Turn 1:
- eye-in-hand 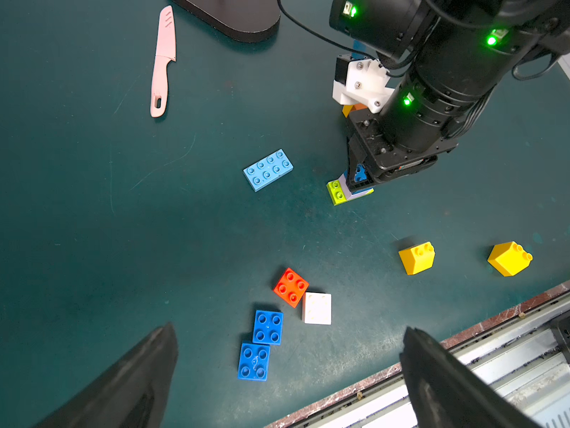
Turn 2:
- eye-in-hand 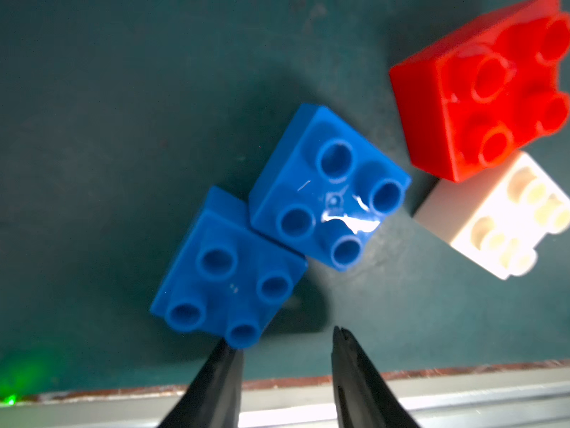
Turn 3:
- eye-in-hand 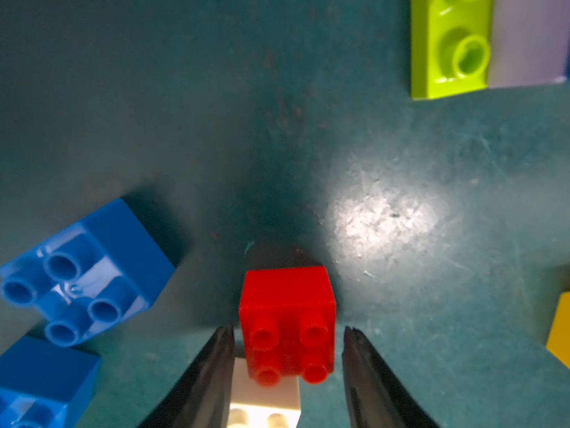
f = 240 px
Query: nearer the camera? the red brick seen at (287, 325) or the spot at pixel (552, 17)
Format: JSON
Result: {"value": "spot at pixel (552, 17)"}
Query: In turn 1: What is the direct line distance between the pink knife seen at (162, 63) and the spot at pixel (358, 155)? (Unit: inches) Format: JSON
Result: {"value_in": 12.4}
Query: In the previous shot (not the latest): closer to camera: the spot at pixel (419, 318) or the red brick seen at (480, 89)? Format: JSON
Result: {"value": "red brick seen at (480, 89)"}
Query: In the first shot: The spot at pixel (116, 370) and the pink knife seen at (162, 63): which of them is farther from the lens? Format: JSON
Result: {"value": "pink knife seen at (162, 63)"}
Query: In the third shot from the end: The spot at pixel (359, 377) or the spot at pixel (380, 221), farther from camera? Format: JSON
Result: {"value": "spot at pixel (380, 221)"}
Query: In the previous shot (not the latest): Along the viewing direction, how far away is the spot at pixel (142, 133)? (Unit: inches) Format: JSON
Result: {"value_in": 2.4}
